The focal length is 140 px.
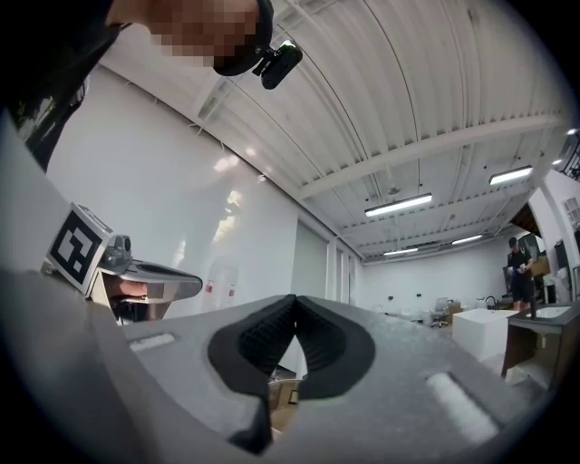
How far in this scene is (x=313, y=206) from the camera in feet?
9.478

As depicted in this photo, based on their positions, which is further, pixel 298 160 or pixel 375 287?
pixel 375 287

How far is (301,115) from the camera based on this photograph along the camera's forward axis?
1.370m

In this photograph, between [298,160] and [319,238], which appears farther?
[319,238]

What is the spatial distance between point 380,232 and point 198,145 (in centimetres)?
464.9

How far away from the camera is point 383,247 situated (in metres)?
4.546

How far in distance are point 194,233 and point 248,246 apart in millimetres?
669

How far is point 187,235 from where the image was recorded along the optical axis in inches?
44.33

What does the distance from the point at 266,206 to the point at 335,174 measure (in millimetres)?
1213

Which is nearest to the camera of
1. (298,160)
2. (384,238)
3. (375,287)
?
(298,160)

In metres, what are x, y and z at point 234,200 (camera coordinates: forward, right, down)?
(1.648, -0.778, -0.341)

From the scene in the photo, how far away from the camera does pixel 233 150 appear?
1757 millimetres

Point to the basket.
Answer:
[283, 399]

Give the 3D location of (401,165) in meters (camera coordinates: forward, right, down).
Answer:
(1.724, 1.657, -0.971)

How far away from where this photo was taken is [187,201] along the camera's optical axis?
3.860 ft

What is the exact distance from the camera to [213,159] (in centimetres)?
148.8

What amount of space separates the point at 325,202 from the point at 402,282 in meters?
4.714

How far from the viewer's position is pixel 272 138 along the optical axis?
1.681 metres
